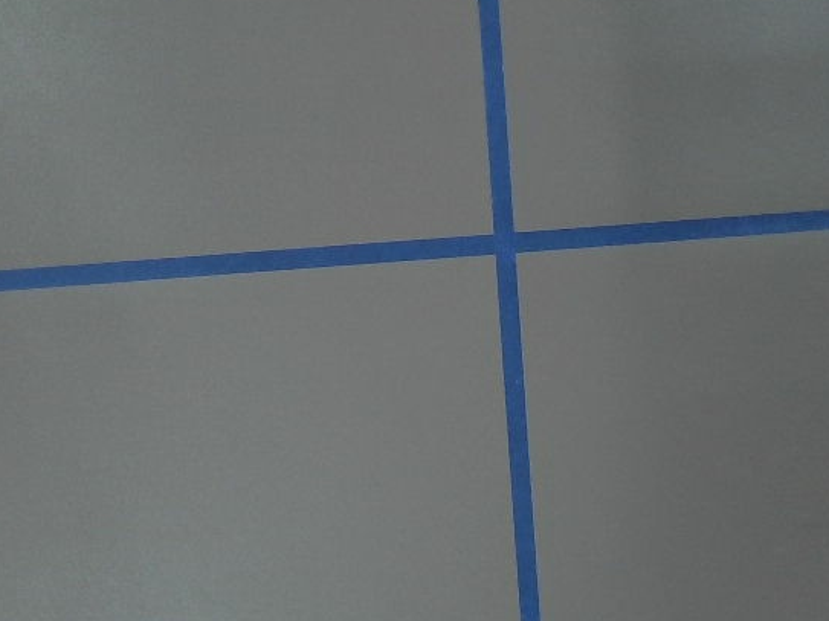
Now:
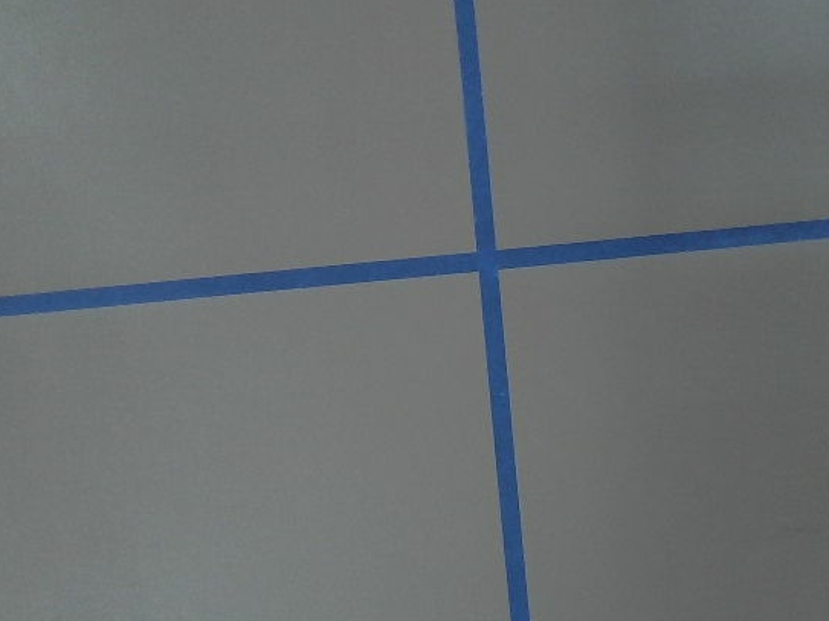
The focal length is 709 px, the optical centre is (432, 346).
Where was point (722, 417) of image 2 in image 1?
[741, 409]
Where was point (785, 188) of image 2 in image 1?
[812, 175]
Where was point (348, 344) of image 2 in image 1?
[359, 327]
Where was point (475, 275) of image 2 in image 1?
[491, 258]
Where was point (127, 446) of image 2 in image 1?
[127, 428]
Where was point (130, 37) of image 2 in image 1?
[135, 1]
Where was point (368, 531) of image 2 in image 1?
[376, 520]
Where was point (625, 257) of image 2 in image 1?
[646, 242]
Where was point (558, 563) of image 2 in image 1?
[569, 556]
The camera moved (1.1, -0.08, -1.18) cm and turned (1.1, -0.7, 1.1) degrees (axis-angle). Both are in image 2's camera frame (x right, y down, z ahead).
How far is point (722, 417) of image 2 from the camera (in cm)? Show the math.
Same point in image 1: (741, 409)
Lens distortion: small
Corrected for the turn = (741, 409) rotated by (-1.1, 0.7, -1.1) degrees = (753, 417)
Parallax in x = 753 - 722 = 31 px
Pixels from centre = 753 - 432 = 321 px
Depth = (focal length * move right - pixels from centre * move ahead) / parallax = (709 * 1.1 - 321 * (-1.18)) / 31 = (779.9 - (-378.78)) / 31 = 1158.68 / 31 = 37.4 cm
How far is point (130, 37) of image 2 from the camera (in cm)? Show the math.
Same point in image 1: (135, 1)
Lens distortion: small
Corrected for the turn = (135, 1) rotated by (-1.1, 0.7, -1.1) degrees = (141, 25)
Parallax in y = 25 - 37 = -12 px
Pixels from centre = 25 - 346 = -321 px
Depth = (focal length * move down - pixels from centre * move ahead) / parallax = (709 * (-0.08) - (-321) * (-1.18)) / (-12) = (-56.72 - 378.78) / (-12) = -435.5 / (-12) = 36.3 cm
